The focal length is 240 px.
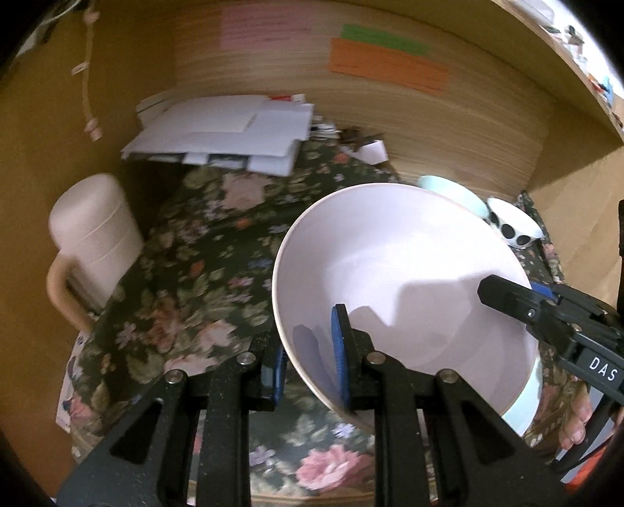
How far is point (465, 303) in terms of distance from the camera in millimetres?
143

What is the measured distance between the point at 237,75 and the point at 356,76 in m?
0.191

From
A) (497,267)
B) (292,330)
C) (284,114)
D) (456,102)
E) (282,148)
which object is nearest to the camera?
(292,330)

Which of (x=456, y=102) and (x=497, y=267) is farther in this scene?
(x=456, y=102)

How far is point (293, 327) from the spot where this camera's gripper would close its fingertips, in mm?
33

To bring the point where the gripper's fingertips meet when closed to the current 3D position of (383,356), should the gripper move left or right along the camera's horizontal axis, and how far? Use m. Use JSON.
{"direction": "right", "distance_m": 0.025}

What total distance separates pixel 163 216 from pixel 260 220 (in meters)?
0.133

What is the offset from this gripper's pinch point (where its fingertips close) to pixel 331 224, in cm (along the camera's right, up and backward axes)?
(1.2, 5.1, -1.1)

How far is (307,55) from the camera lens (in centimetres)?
27.8

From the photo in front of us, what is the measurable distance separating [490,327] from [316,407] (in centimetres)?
14.2

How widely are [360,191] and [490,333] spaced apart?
0.417ft

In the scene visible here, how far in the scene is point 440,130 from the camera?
35.6cm

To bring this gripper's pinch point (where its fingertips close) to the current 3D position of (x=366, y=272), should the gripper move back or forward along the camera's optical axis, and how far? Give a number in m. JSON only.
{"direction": "forward", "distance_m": 0.028}

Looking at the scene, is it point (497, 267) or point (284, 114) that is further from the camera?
point (284, 114)

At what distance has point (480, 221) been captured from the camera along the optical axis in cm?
14.0

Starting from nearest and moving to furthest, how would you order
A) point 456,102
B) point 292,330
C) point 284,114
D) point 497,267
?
point 292,330, point 497,267, point 284,114, point 456,102

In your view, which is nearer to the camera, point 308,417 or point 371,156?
point 308,417

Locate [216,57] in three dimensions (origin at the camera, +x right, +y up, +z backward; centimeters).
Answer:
(-15.3, 31.0, -26.7)

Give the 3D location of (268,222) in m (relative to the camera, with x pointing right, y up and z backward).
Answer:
(-0.059, 0.039, -0.317)

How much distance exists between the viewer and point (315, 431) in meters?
0.147

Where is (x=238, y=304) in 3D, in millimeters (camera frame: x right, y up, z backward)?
(-74, -52, -227)

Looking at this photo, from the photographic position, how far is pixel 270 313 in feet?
0.736

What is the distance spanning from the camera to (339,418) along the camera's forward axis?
155 millimetres

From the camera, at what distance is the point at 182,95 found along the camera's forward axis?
0.998 ft

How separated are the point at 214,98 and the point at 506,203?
23.55 inches

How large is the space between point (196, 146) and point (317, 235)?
0.167 meters

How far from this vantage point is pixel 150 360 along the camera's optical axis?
0.181 meters
